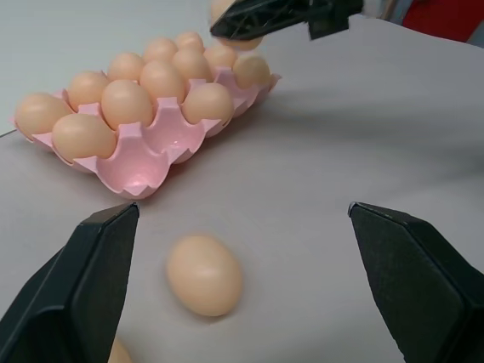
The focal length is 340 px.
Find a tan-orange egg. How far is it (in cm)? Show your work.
Position in the image: (41, 110)
Edges: (19, 129), (57, 97)
Apparent size = √((57 − 19)² + (129 − 97)²) = 50 px
Physical size ≈ 3.8 cm
Distance from the camera = focal length × physical size / apparent size = 340 × 3.8 / 50 = 25.8 cm
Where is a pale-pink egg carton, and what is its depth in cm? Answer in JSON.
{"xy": [136, 170], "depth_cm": 25.3}
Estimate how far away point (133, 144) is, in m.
0.251
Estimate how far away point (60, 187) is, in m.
0.251
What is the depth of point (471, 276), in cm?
6.4
